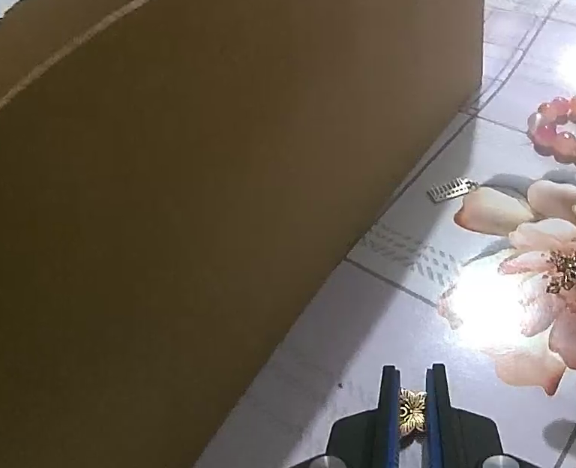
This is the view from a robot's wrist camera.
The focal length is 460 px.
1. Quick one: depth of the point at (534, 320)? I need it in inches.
5.0 in.
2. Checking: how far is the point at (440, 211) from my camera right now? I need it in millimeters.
Roughly 168 mm.
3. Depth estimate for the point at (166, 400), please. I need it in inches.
It's roughly 4.2 in from the lens.
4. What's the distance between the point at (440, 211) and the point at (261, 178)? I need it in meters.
Somewhere around 0.087 m.
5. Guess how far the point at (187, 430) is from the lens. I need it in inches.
4.7 in or so.
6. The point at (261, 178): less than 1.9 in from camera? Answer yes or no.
no
